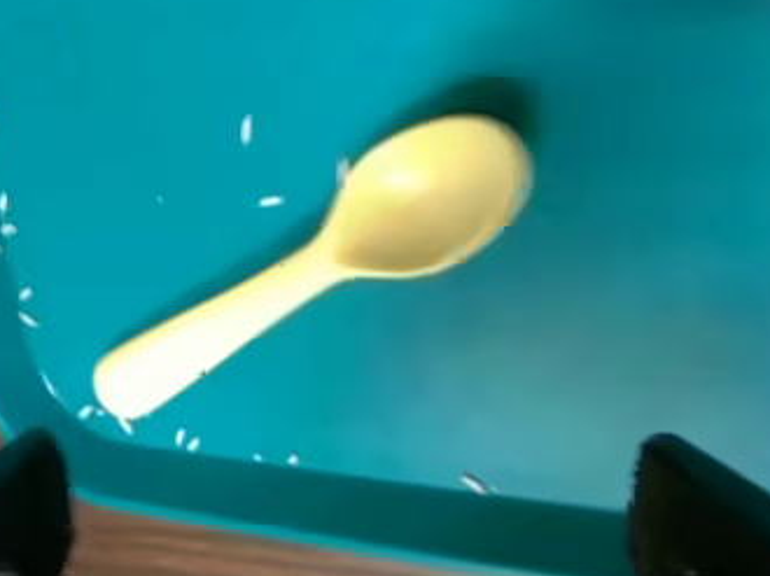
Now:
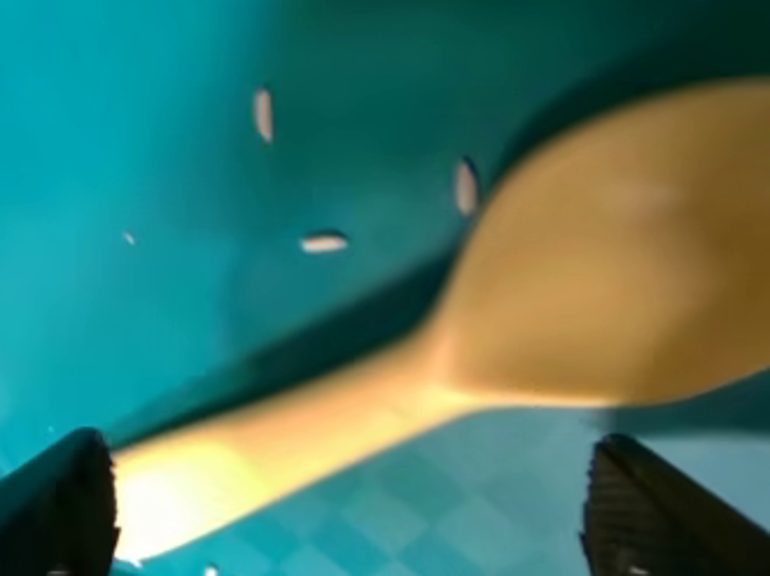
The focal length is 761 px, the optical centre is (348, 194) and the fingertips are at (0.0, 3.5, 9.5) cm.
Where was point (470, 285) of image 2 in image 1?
[335, 207]
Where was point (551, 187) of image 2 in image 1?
[379, 164]
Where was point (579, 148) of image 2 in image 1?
[392, 145]
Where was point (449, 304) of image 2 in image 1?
[326, 219]
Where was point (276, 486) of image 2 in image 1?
[230, 346]
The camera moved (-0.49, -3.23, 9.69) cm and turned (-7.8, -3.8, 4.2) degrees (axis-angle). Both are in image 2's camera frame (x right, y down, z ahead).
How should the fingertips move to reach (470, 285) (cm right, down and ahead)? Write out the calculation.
Same point in image 1: (335, 207)
Lens distortion: small
Without the rotation = (335, 207) rotated by (7.8, 3.8, -4.2) degrees = (383, 102)
Parallax in y = 102 − 285 = -183 px
Pixels from centre = 102 − 194 = -92 px
Depth = (focal length × move down − pixels from centre × move ahead) / parallax = (761 × (-3.23) − (-92) × 9.69) / (-183) = (-2458.03 − (-891.48)) / (-183) = -1566.55 / (-183) = 8.6 cm
Right of the camera = (x − centre x) × depth / focal length = (470 − 348) × 8.6 / 761 = 1.4 cm
Down from the camera = (y − centre y) × depth / focal length = (285 − 194) × 8.6 / 761 = 1.0 cm
Offset = (right, down, depth) − fingertips = (1.4, 1.0, 8.6) − (0.0, 3.5, 9.5) = (1.4, -2.5, -0.9) cm
Would closing now pinch that exact spot? no
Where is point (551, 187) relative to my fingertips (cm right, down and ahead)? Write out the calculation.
Same point in image 1: (379, 164)
Lens distortion: small
Without the rotation = (379, 164) rotated by (7.8, 3.8, -4.2) degrees = (424, 55)
Parallax in y = 55 − 187 = -132 px
Pixels from centre = 55 − 194 = -139 px
Depth = (focal length × move down − pixels from centre × move ahead) / parallax = (761 × (-3.23) − (-139) × 9.69) / (-132) = (-2458.03 − (-1346.91)) / (-132) = -1111.12 / (-132) = 8.4 cm
Right of the camera = (x − centre x) × depth / focal length = (551 − 348) × 8.4 / 761 = 2.2 cm
Down from the camera = (y − centre y) × depth / focal length = (187 − 194) × 8.4 / 761 = -0.1 cm
Offset = (right, down, depth) − fingertips = (2.2, -0.1, 8.4) − (0.0, 3.5, 9.5) = (2.2, -3.6, -1.1) cm
Would closing now pinch that exact spot? no
